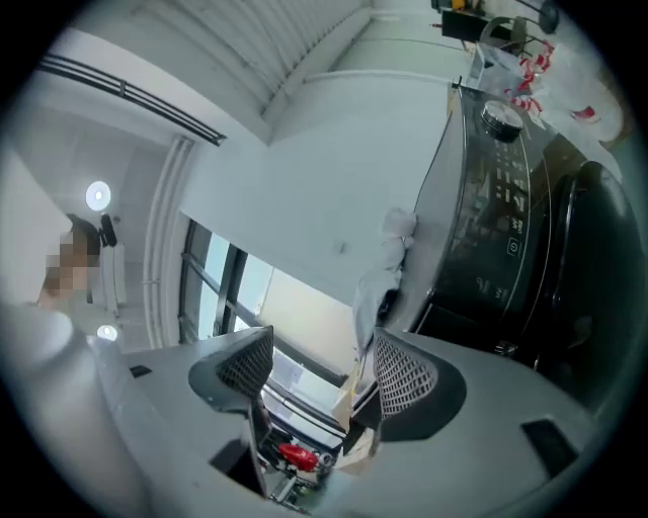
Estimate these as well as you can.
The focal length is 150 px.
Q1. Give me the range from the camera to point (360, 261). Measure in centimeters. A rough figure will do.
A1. approx. 108 centimeters

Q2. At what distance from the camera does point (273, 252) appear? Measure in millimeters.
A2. approx. 1354 millimeters

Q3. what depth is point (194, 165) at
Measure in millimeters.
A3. approx. 2194 millimeters

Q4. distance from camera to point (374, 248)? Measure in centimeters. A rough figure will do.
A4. approx. 104 centimeters

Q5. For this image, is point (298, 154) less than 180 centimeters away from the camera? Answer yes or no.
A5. yes

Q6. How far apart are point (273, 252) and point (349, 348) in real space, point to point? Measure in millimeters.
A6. approx. 1208 millimeters

